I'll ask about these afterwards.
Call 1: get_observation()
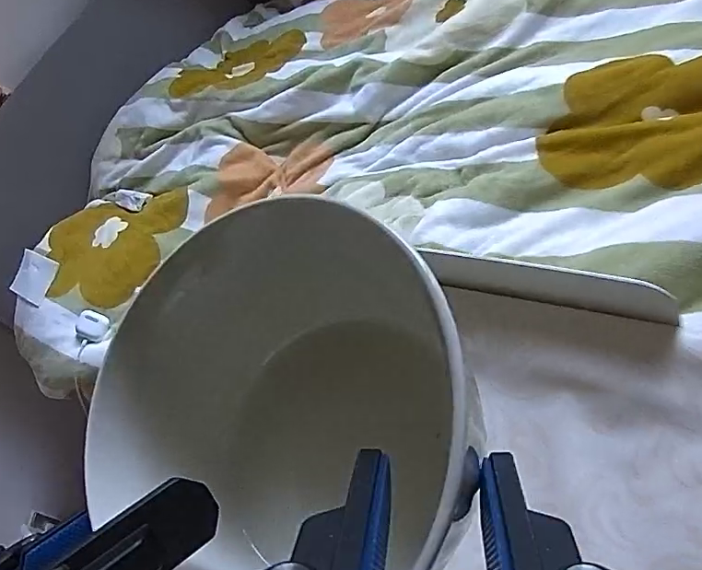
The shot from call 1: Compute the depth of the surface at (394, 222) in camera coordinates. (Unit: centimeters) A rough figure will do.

70 cm

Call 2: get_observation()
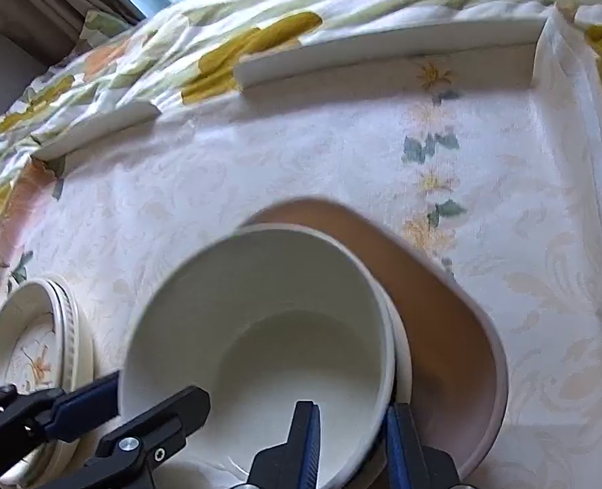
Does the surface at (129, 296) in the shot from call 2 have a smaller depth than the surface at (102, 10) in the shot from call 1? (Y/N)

Y

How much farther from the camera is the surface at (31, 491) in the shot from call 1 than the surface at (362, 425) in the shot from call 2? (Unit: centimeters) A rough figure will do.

103 cm

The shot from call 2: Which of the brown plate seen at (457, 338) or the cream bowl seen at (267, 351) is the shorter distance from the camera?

The brown plate

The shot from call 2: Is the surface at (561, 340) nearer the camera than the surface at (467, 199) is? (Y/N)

Y

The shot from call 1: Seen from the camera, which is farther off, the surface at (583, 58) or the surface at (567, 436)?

The surface at (583, 58)

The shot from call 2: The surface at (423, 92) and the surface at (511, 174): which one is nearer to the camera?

The surface at (511, 174)

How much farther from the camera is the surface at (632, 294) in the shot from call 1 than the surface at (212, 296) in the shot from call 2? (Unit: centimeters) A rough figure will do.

8 cm

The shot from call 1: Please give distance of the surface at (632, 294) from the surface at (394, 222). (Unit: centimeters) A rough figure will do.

47 cm

